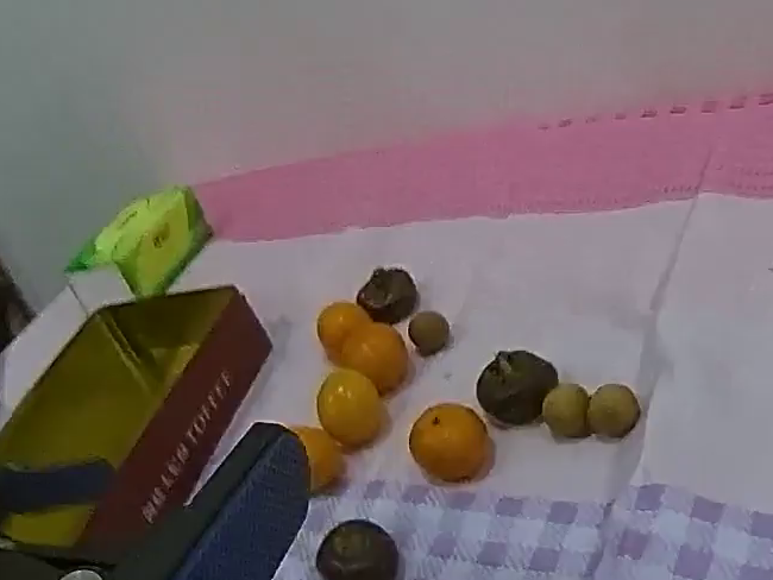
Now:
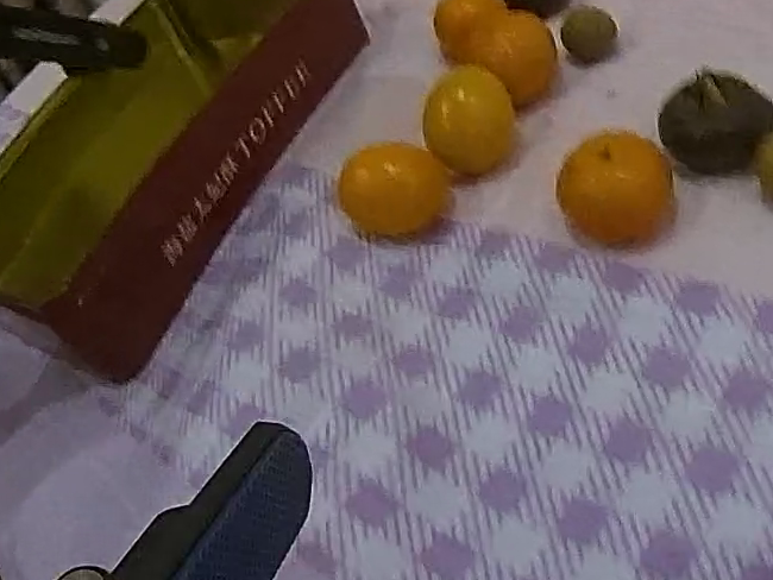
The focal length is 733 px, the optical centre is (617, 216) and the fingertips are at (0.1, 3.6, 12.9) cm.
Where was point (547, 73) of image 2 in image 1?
[401, 366]
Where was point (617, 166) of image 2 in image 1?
[445, 428]
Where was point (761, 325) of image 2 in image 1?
[552, 517]
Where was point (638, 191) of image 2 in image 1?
[461, 442]
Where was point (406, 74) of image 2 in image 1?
[301, 373]
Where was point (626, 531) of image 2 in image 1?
out of view
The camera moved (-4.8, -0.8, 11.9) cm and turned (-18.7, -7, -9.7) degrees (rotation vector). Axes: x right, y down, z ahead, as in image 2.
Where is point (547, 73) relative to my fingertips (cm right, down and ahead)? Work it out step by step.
In image 1: (401, 366)
Lens distortion: too large to triangulate
Depth ~ 30.6 cm
Right of the camera ~ -3.0 cm
Down from the camera ~ -6.1 cm
From the fingertips = (right, down, depth) - fingertips = (-3.0, -6.1, 30.6) - (0.1, 3.6, 12.9) = (-3.1, -9.7, 17.7) cm
Between the fingers? no
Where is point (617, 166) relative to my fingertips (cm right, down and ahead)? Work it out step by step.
In image 1: (445, 428)
Lens distortion: too large to triangulate
Depth ~ 23.9 cm
Right of the camera = (x - centre x) * depth / focal length = (617 - 617) * 23.9 / 733 = 0.0 cm
Down from the camera = (y - centre y) * depth / focal length = (166 - 216) * 23.9 / 733 = -1.6 cm
From the fingertips = (right, down, depth) - fingertips = (0.0, -1.6, 23.9) - (0.1, 3.6, 12.9) = (-0.1, -5.2, 11.0) cm
Between the fingers? no
